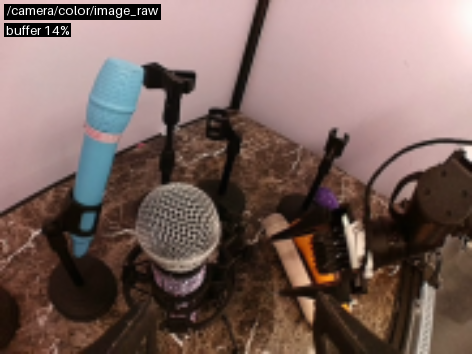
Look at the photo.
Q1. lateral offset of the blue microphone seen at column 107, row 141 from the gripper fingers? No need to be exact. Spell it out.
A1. Left eleven centimetres.

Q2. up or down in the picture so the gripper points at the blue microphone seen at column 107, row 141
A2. Up.

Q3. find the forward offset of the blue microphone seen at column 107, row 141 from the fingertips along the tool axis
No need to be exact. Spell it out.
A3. Fourteen centimetres.

